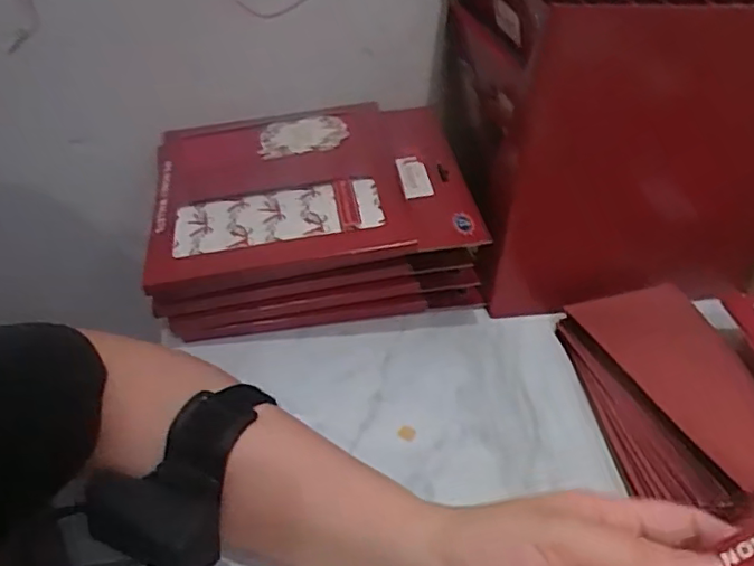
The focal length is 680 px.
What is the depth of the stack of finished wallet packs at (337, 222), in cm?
54.1
